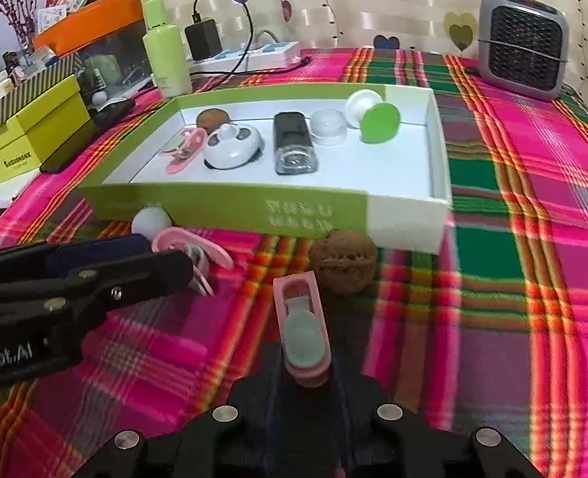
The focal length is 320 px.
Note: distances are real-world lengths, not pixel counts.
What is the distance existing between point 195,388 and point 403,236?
0.119m

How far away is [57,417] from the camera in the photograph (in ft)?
0.380

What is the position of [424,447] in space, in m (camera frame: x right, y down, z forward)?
(0.030, 0.047, 0.058)

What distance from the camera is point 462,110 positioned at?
0.879 ft

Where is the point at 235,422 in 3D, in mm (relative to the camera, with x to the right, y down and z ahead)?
(-15, 45, 71)

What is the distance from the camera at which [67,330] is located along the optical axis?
0.224 ft

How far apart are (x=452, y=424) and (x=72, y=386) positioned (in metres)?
0.182

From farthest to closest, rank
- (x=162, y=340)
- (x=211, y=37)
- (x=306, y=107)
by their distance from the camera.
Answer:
(x=211, y=37) → (x=306, y=107) → (x=162, y=340)

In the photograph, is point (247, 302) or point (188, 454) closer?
point (188, 454)

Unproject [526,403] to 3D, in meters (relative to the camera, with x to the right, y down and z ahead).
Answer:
(0.095, 0.064, 0.093)

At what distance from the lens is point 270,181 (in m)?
0.217

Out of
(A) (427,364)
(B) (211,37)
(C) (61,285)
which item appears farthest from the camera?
(B) (211,37)

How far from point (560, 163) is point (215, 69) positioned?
0.467m

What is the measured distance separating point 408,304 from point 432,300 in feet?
0.039

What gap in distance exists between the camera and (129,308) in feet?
0.526

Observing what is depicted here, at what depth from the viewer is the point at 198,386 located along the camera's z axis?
125mm

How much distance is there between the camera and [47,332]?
0.064 meters

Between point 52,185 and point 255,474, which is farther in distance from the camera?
point 52,185

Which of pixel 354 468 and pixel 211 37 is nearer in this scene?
pixel 354 468

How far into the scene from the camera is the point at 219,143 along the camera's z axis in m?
0.232

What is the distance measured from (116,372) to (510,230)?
22.6 cm

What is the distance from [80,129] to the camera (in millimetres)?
395

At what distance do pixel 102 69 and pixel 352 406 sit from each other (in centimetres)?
69.9
